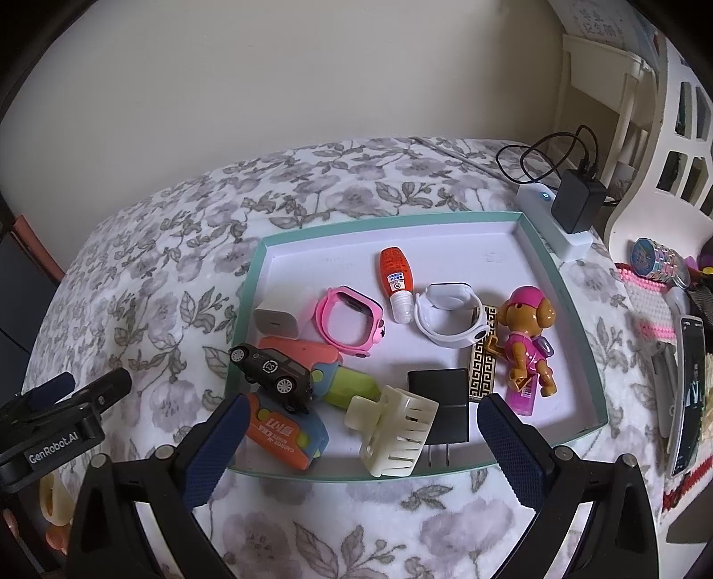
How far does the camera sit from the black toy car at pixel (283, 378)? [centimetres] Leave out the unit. 16.6
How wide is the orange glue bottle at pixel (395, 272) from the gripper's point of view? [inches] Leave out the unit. 1.0
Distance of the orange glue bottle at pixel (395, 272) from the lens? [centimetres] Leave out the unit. 23.5
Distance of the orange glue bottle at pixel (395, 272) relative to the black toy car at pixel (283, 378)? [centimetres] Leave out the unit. 13.0
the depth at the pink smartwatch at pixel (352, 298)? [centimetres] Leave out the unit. 23.0
